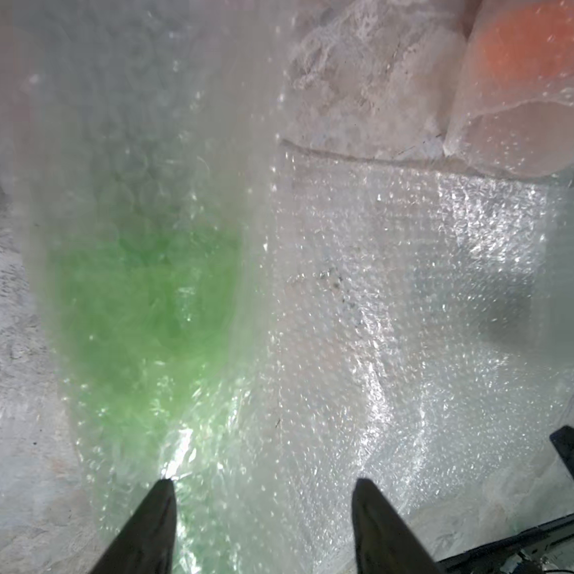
- the orange goblet seen at (532, 57) height off gripper centerline, wrist view (inches; positive means down): -4.6
- end effector to the orange goblet seen at (532, 57) axial (inches): 6.2
- left or right the orange goblet seen at (532, 57): right
